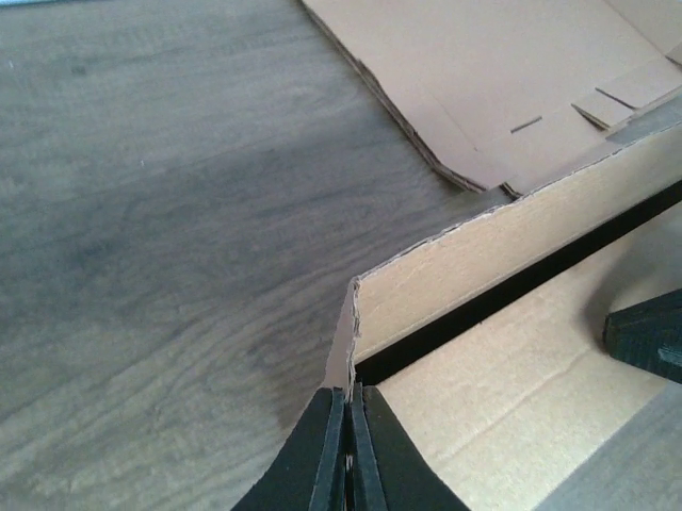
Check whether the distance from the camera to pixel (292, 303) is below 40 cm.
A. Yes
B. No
A

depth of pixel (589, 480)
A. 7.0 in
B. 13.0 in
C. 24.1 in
B

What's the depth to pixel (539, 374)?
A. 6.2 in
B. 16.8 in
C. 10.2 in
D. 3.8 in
A

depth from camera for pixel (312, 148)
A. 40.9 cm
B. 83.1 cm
A

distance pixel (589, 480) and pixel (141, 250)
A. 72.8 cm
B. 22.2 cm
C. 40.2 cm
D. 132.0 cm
C

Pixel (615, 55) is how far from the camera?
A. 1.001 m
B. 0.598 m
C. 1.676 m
B

